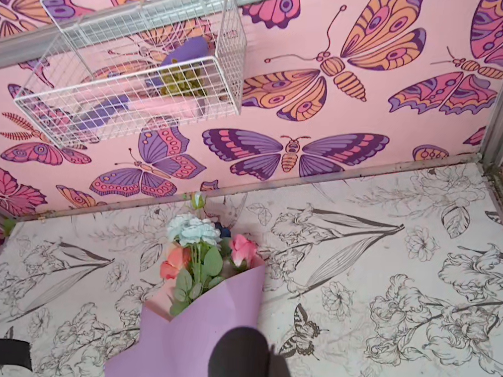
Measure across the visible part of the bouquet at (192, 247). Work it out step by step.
Actual size ≈ 15.6 cm
Edges: (174, 217), (216, 284)
Apparent size = √((216 - 174)² + (284 - 217)²) = 79 px
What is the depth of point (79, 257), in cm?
76.9
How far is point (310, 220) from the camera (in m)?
0.680
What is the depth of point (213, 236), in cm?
60.3
